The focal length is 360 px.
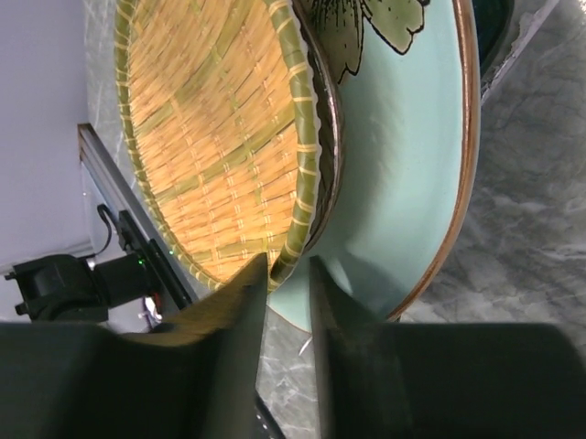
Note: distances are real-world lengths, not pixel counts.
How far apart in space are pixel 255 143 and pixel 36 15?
50.1 centimetres

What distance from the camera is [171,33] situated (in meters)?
0.182

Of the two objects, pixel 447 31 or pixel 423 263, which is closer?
pixel 447 31

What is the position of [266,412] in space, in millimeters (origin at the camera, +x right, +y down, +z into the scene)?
(-33, 198, 361)

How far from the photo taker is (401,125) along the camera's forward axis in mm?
111

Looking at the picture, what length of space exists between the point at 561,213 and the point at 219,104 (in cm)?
15.4

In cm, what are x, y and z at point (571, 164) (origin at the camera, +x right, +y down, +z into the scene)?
(9.9, -1.9, 12.9)

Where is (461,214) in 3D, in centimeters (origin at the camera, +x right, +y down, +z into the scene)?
(4.3, -0.1, 9.6)

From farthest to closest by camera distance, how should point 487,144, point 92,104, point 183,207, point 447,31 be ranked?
point 92,104, point 183,207, point 487,144, point 447,31

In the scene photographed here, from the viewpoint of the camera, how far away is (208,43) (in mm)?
163

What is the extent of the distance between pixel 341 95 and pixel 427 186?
52mm

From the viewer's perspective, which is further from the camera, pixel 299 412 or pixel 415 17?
pixel 299 412

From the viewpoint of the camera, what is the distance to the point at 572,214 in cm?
13.2

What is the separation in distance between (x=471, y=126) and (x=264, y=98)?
0.266 ft

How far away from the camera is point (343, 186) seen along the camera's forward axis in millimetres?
138

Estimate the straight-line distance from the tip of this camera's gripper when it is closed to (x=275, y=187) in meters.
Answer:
0.032

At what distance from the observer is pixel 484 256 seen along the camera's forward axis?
161 millimetres

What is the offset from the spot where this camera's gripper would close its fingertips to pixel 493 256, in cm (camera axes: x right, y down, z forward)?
(9.1, -0.1, 0.9)

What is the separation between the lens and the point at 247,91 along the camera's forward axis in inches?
5.94

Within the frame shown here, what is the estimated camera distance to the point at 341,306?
8.9cm

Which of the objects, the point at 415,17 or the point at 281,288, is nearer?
the point at 415,17

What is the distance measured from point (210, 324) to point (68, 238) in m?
0.845

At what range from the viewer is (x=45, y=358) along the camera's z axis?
0.105 ft

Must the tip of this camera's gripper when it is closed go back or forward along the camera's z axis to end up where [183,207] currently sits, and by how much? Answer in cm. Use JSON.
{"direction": "forward", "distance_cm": 7.4}

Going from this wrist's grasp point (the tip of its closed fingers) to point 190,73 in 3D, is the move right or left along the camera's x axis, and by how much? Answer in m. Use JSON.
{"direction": "left", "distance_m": 0.051}

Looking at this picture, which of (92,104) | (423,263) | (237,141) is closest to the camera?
(423,263)

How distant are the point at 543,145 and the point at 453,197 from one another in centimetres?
6.7
